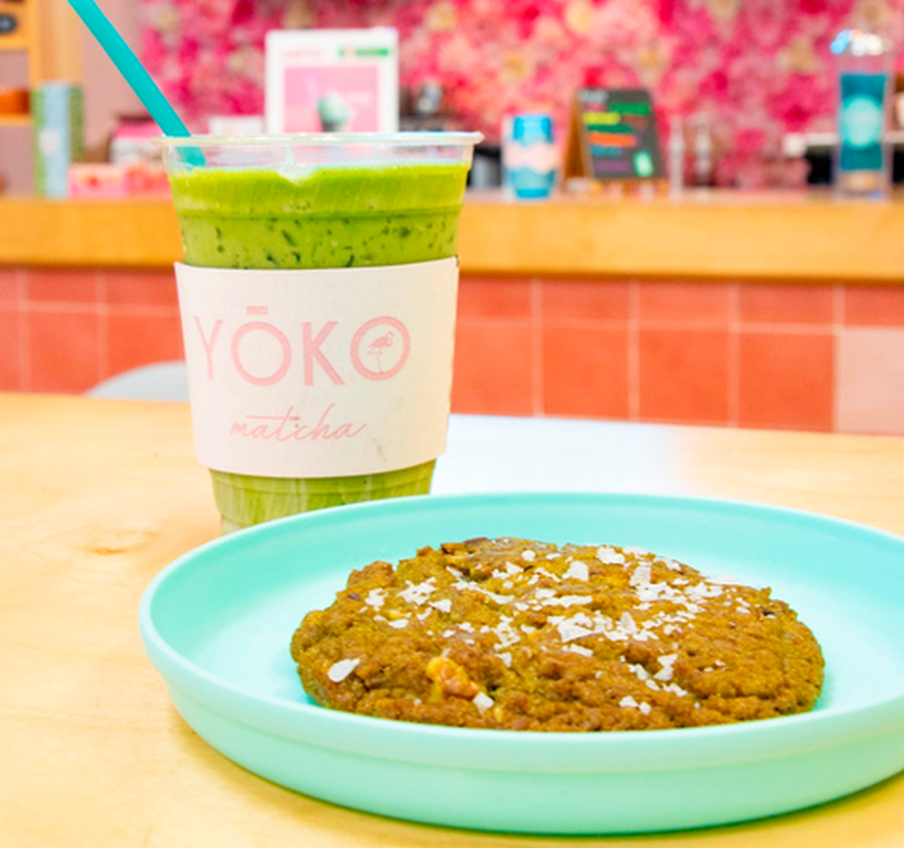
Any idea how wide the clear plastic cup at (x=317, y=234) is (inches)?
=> About 3 in, judging by the image.
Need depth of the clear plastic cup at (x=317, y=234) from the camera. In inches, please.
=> Close to 23 in.
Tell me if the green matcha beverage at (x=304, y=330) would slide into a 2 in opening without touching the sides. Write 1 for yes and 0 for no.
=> 0
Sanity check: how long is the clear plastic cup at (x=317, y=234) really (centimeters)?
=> 12 cm, roughly.
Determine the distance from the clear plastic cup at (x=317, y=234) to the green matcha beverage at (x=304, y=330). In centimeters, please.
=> My estimate is 3 cm.
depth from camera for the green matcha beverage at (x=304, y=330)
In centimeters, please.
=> 59 cm or so.
